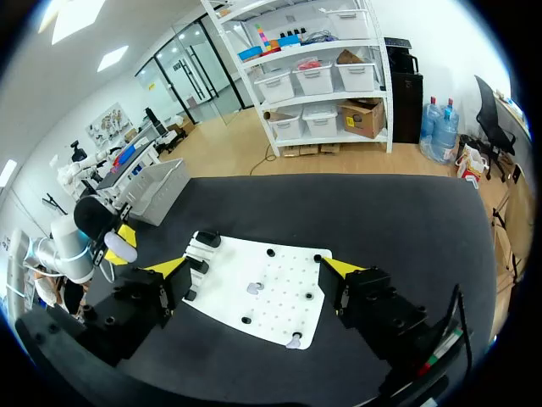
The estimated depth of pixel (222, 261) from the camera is thirty-two centimetres.
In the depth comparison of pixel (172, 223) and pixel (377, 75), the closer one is pixel (172, 223).
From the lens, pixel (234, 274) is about twenty-nine centimetres away.
